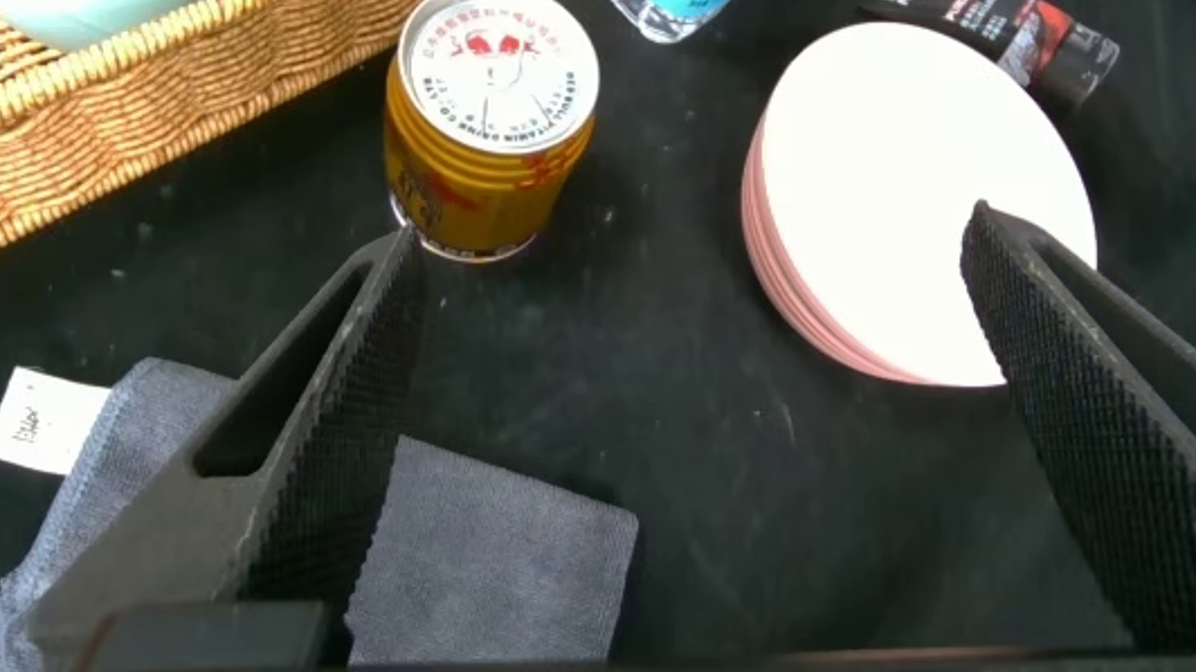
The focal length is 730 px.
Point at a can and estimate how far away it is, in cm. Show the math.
Location: (493, 88)
Edge pixels: (388, 107), (591, 136)
Size in pixels = sqrt((591 - 388)**2 + (136 - 107)**2) = 205 px
Real size ~ 6.1 cm
Depth = focal length * real size / size in pixels = 730 * 6.1 / 205 = 21.7 cm
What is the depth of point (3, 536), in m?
0.21
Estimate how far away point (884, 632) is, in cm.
28.3
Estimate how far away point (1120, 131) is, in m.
0.42
